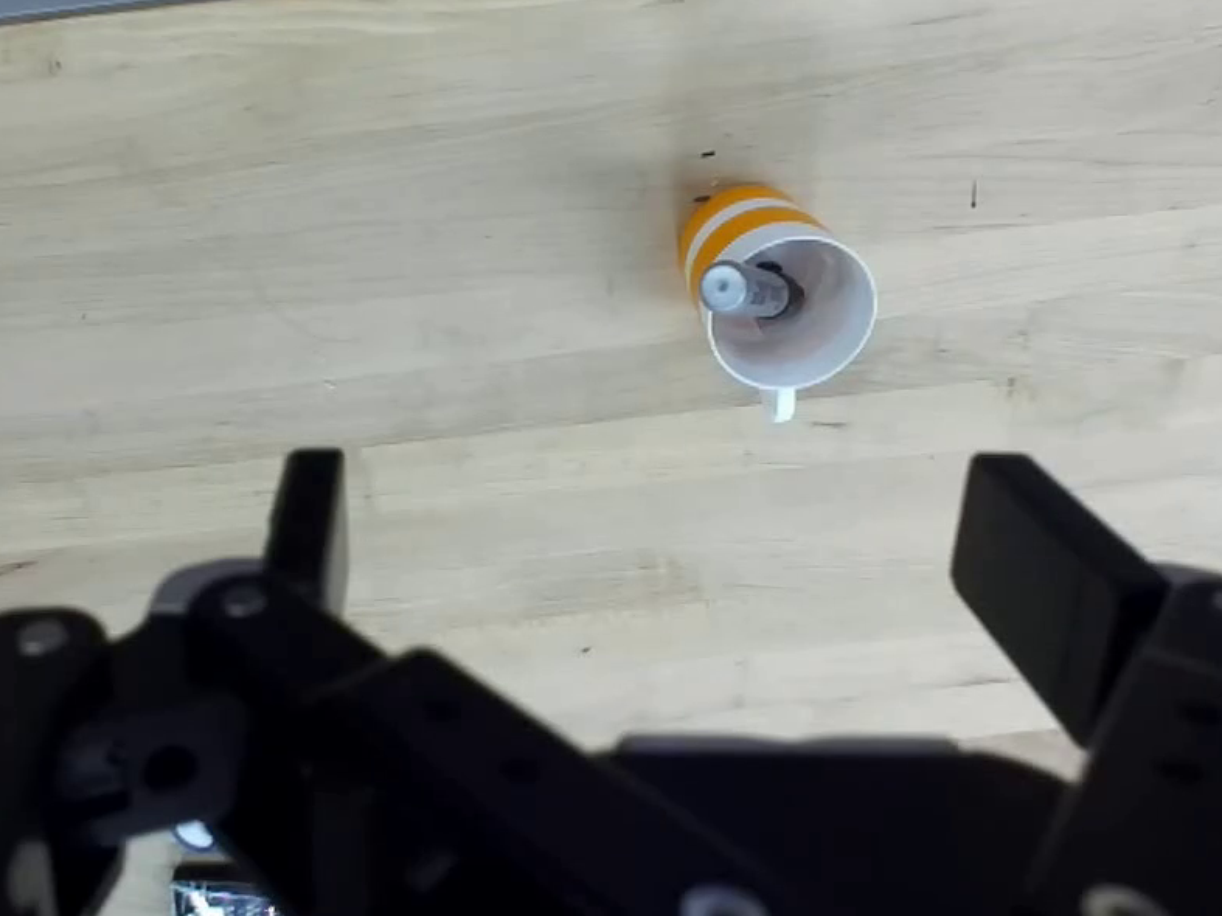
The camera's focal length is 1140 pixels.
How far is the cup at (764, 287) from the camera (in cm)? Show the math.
Real size ≈ 10.1 cm
Edges: (688, 216), (848, 366)
Size in the image = √((848 - 688)² + (366 - 216)²) = 219 px
Distance = focal length × real size / size in the image = 1140 × 10.1 / 219 = 52.6 cm
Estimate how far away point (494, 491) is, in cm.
62.3
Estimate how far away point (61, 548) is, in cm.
63.3
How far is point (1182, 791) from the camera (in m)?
0.083
